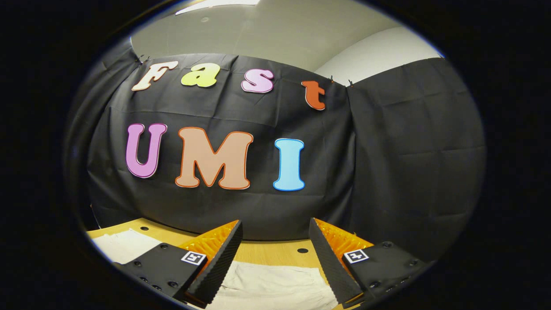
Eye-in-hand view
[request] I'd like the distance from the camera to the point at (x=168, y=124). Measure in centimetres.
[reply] About 57.2 centimetres.
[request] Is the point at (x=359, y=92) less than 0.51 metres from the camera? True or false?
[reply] False.
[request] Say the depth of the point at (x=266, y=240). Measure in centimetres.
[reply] About 65.1 centimetres.
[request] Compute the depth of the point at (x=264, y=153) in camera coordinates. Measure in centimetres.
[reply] About 72.5 centimetres.
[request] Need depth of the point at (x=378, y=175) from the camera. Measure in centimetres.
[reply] About 75.1 centimetres.
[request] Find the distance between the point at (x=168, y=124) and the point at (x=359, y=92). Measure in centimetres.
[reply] About 143.5 centimetres.
